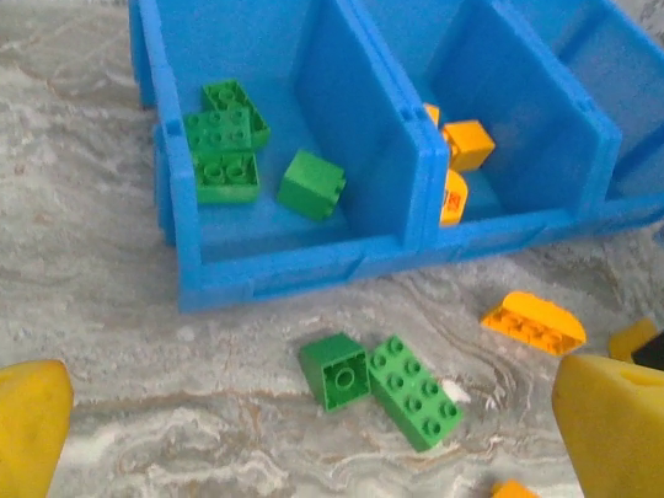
Which one, up or down in the camera frame, makes the tool point straight at the blue bin located at x=338, y=52?
Up.

For alignment with the green lego located at x=407, y=390, how should the TCP move across and up or down in its own frame in centimetres?
Needs 6.1 centimeters right and 15.9 centimeters down to point at the green lego located at x=407, y=390.

Follow the gripper's pointing line: does it get within 4 centimeters of the green brick located at x=314, y=183?
nope

Report the distance the green lego located at x=407, y=390 lies ahead of the fingertips along the gripper's heading. Measure in centimetres.
The green lego located at x=407, y=390: 14.9 centimeters.

Given the gripper's current pointing direction, how far ahead of the fingertips is the green brick located at x=314, y=183 in centimetres?
About 25.5 centimeters, forward only.

depth of the blue bin located at x=338, y=52
Measure in centimetres.
Its depth is about 36.5 centimeters.

